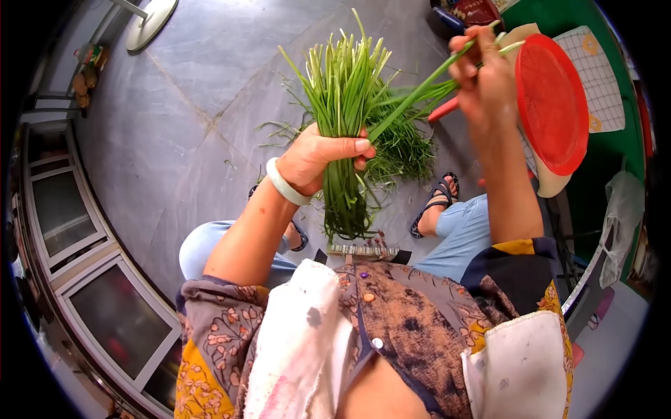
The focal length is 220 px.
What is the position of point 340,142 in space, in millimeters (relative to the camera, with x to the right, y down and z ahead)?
(7, -69, 232)

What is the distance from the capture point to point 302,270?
20.0 cm

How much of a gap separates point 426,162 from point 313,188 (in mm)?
554

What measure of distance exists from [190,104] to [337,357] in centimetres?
90.2

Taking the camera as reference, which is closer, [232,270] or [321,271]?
[321,271]

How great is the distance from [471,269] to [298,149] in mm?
290

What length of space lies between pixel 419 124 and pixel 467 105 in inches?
19.95

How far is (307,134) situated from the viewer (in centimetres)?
25.2

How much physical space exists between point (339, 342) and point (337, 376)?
33mm

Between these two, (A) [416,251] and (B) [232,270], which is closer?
(B) [232,270]

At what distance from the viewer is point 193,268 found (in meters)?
0.27

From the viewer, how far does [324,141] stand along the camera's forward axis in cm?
23.5

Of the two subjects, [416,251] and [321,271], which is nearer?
[321,271]

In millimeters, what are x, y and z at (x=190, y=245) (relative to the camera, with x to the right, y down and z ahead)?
(-225, 65, 281)

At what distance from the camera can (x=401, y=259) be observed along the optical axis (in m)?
0.42

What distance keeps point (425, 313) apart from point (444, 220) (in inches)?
14.15

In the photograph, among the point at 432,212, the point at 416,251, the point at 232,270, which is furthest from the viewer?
the point at 416,251

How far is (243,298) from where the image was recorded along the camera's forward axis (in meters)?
0.23

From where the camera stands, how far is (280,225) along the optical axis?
0.898ft

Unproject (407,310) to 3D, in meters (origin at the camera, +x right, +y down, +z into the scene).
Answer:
(0.078, 0.112, 0.198)

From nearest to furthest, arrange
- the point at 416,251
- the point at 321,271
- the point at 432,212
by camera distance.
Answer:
the point at 321,271
the point at 432,212
the point at 416,251

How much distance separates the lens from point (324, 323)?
161 millimetres

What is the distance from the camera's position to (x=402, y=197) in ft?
2.36
